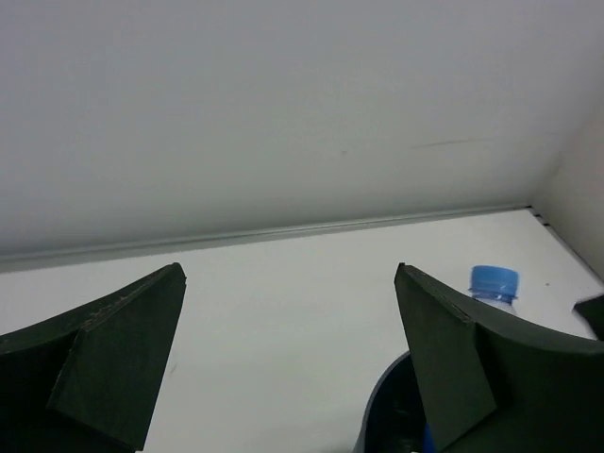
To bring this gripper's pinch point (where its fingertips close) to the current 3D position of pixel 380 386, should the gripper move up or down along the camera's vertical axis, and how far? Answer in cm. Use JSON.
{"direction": "down", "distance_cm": 9.2}

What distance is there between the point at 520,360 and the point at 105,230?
0.707m

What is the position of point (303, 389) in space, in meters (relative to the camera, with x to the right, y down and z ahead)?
(-0.003, 0.218, 0.494)

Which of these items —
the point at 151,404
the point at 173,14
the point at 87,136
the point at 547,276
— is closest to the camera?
the point at 151,404

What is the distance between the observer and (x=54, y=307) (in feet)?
1.819

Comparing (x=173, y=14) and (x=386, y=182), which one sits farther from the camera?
(x=386, y=182)

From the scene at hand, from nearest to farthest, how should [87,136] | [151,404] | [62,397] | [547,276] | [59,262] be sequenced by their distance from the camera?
[62,397], [151,404], [87,136], [59,262], [547,276]

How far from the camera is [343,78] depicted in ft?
1.824

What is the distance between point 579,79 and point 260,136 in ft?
1.887

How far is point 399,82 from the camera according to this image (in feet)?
1.905

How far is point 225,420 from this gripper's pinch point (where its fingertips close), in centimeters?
39.5

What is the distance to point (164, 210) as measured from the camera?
0.650 meters

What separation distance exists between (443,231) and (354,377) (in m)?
0.360

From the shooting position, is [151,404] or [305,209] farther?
[305,209]

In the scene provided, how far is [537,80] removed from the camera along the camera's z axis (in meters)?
0.634

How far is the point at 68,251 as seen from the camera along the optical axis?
63.2cm

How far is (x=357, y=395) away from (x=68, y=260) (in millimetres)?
514

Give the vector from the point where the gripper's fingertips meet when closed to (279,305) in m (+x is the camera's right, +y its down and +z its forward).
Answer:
(-0.034, 0.105, 0.435)

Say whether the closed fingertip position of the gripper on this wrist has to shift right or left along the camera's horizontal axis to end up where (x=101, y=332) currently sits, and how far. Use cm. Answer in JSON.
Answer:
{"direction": "left", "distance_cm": 4.4}

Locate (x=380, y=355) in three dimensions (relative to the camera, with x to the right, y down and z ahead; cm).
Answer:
(11.0, 18.7, 53.8)

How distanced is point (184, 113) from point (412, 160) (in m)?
0.416

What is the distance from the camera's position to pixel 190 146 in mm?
577

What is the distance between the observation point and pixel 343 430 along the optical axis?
18.19 inches

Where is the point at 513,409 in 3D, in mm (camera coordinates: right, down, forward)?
(37, 33, 66)

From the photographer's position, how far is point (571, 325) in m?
0.601

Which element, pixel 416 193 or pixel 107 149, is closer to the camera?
pixel 107 149

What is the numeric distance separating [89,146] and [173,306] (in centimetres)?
50.6
